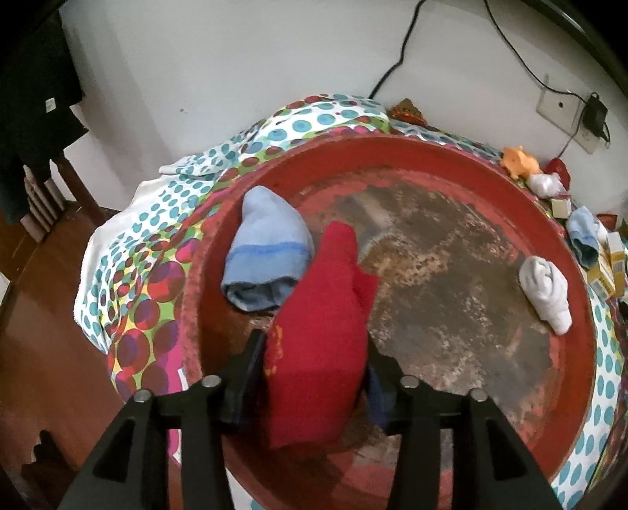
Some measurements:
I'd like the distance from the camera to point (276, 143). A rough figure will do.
~10 in
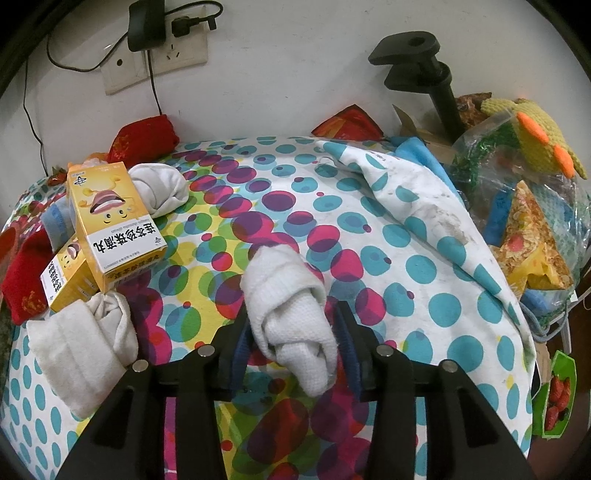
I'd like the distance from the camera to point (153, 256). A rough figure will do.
~4 in
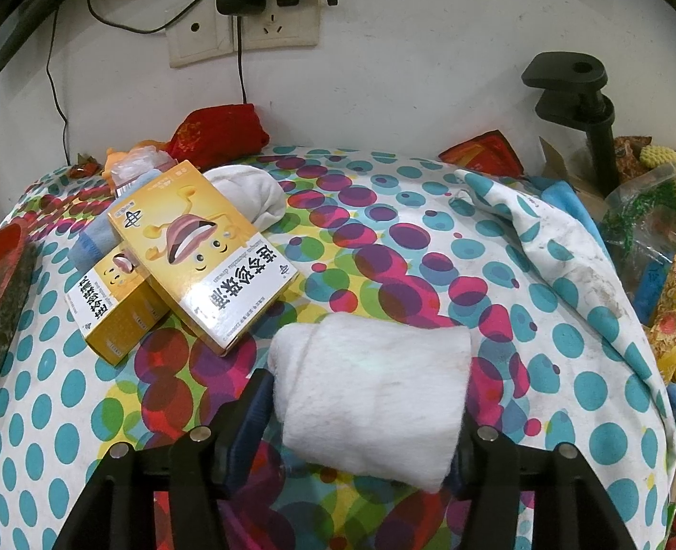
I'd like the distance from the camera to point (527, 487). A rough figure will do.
~2 in
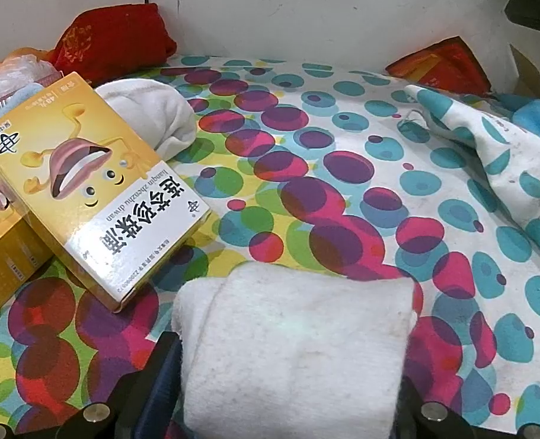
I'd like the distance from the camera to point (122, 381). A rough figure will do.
~3 in
